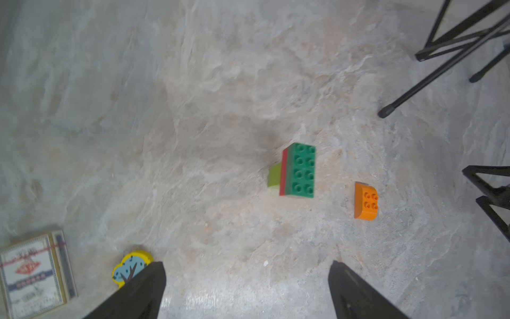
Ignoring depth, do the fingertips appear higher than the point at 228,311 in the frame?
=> yes
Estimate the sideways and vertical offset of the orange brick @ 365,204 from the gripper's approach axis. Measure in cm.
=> right by 20.5cm, then down by 10.5cm
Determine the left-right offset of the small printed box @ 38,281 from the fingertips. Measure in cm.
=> left by 24.8cm
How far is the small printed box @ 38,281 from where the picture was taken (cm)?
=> 20.9cm
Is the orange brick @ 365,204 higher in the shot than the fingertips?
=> yes
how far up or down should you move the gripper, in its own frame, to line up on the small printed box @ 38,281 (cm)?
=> down by 11.8cm
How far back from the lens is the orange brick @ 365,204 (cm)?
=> 30.9cm
